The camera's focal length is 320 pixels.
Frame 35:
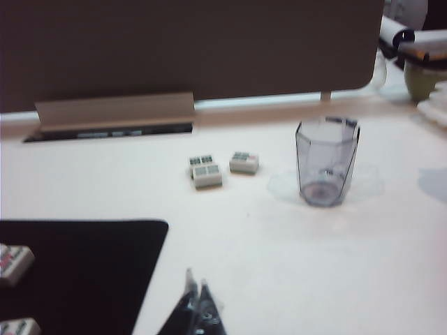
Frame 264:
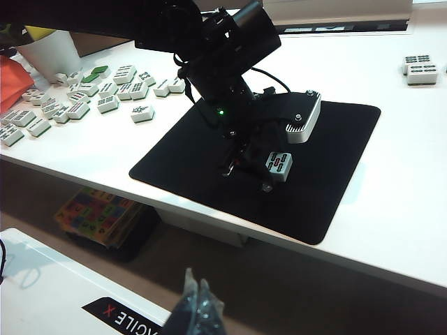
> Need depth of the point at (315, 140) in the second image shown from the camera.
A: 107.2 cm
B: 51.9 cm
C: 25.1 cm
B
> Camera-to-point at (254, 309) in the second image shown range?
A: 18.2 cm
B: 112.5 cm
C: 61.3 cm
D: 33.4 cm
B
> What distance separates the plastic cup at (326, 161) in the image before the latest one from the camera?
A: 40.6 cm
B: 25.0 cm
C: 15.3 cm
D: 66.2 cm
A
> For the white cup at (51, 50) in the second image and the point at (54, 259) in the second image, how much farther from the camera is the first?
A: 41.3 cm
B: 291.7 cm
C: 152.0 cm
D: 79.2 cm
A
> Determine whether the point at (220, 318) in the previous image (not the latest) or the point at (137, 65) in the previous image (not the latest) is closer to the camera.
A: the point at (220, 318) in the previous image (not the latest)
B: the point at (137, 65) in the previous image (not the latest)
A
